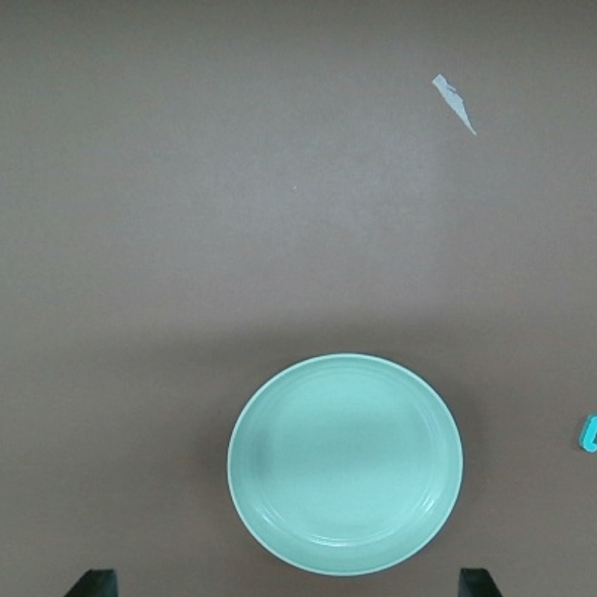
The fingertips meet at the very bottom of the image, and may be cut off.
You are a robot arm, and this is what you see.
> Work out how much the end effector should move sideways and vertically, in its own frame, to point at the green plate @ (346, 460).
Go 0.027 m right and 0.052 m down.
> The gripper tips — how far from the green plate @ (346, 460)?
0.341 m away.
